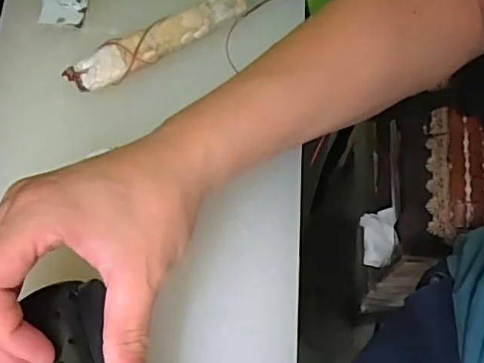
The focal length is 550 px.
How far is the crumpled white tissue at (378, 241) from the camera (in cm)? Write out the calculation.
Opposite edges: (377, 212), (382, 267)
True size ≈ 8.6 cm
Apparent size = √((382 − 377)² + (267 − 212)²) = 55 px
Distance from the camera = focal length × true size ÷ apparent size = 550 × 8.6 ÷ 55 = 86.0 cm
